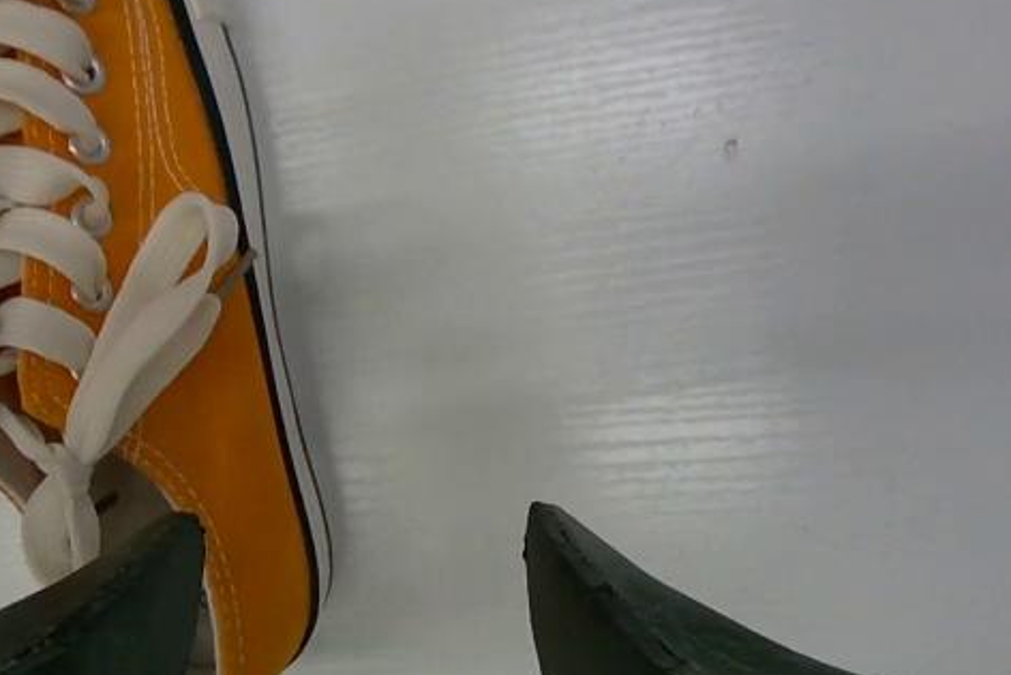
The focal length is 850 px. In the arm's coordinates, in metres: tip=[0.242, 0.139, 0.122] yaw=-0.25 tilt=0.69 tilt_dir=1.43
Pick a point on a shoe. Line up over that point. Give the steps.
Shoe: pixel (41, 48)
Where the gripper would land: (405, 422)
Offset right in the picture: about -0.072 m
Offset up in the picture: about 0.092 m
Picture right, in the arm's axes = (cos(yaw), sin(yaw)) = (cos(-0.25), sin(-0.25)) = (0.969, -0.247)
Picture up, in the arm's axes = (-sin(yaw), cos(yaw)) = (0.247, 0.969)
Move = offset right * picture right + offset up * picture up = -0.072 * (0.969, -0.247) + 0.092 * (0.247, 0.969) = (-0.047, 0.107) m
Goal = tip + move = (0.242, 0.139) + (-0.047, 0.107) = (0.195, 0.246) m
Length of the move = sqrt((-0.047)^2 + 0.107^2) = 0.117 m
Lined up before the move (within 0.02 m)? 0.117 >= 0.02, so no
